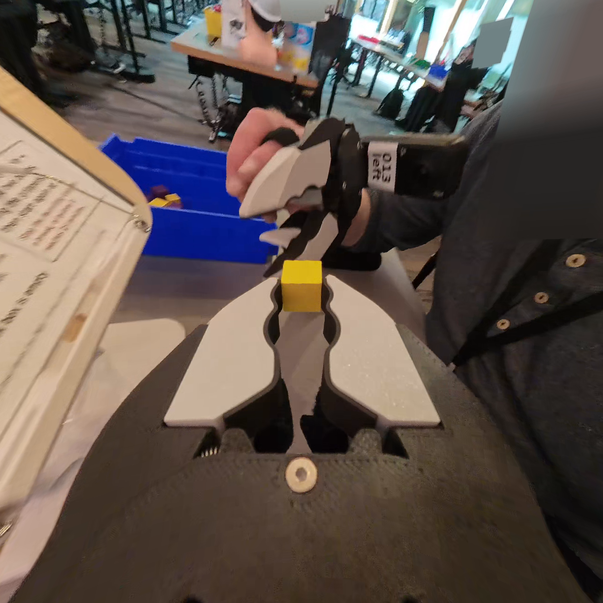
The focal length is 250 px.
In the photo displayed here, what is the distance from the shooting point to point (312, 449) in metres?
0.294

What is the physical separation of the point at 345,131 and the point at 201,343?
0.196 m

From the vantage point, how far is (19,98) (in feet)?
0.613

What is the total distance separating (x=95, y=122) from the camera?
216.4 centimetres

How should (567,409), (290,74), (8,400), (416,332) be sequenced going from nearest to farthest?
(8,400)
(567,409)
(416,332)
(290,74)

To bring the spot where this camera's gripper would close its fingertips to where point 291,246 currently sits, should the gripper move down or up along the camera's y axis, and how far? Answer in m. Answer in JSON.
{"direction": "up", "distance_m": 0.032}

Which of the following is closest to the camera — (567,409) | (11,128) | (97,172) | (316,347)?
(11,128)

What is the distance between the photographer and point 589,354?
0.733 feet

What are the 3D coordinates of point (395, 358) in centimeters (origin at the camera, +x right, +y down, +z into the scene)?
(2.9, 1.8, 7.9)

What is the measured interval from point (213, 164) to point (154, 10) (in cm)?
747.9

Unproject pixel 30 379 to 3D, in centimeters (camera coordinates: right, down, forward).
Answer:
(-13.8, 4.0, 12.9)

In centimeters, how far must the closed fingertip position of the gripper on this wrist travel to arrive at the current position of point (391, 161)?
15.0

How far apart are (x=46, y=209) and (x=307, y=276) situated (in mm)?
186

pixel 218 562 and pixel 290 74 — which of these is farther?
pixel 290 74

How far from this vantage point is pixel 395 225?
0.434 metres

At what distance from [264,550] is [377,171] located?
0.257 metres

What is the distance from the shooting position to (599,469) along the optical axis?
21.8 cm

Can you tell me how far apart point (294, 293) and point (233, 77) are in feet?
5.975

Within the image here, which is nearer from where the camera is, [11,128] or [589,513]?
[11,128]

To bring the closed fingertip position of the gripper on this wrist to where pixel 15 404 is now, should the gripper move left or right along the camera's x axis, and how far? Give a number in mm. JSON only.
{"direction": "left", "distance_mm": 137}

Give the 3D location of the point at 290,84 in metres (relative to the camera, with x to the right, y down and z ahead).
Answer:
(-0.062, -1.233, 1.439)

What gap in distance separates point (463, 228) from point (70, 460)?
1.686ft

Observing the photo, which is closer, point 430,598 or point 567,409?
point 430,598

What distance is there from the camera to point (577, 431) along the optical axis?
23.0 centimetres

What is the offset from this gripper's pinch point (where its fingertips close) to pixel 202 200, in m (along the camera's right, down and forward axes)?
(-0.216, -0.207, 0.404)

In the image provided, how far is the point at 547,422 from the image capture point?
253 mm

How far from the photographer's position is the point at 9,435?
0.115 metres
